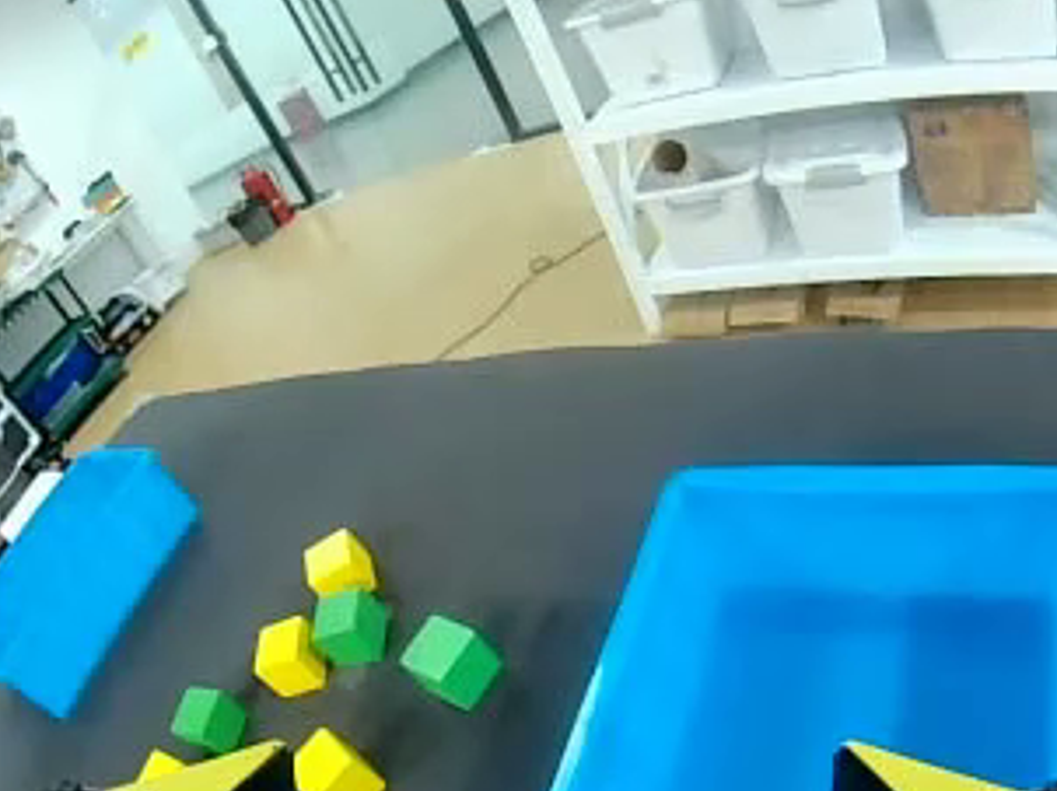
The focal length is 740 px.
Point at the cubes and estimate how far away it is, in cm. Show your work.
Location: (446, 666)
Opposite edges: (413, 635), (491, 688)
Size in pixels = √((491 - 413)² + (688 - 635)²) = 94 px
True size ≈ 4.5 cm
Distance = focal length · true size / size in pixels = 740 · 4.5 / 94 = 35.4 cm
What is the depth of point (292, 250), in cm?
360.3
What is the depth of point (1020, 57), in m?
0.99
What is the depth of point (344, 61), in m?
3.18
